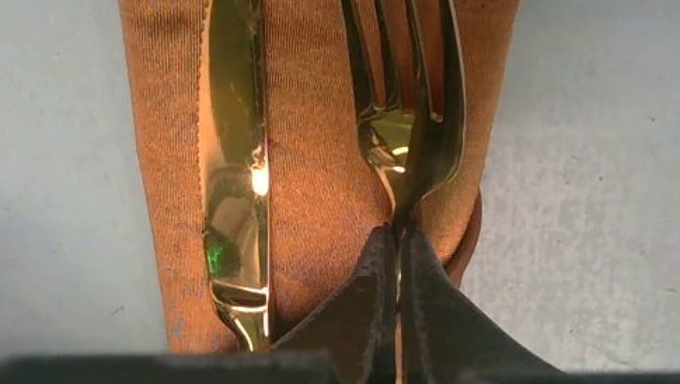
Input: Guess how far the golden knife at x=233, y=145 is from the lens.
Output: 15.4cm
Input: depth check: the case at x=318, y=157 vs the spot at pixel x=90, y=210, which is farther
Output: the spot at pixel x=90, y=210
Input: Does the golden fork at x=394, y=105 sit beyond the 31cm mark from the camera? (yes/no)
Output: no
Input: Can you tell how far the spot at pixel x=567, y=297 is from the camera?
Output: 17.6cm
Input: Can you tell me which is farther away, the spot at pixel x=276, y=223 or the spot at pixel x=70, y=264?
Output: the spot at pixel x=70, y=264
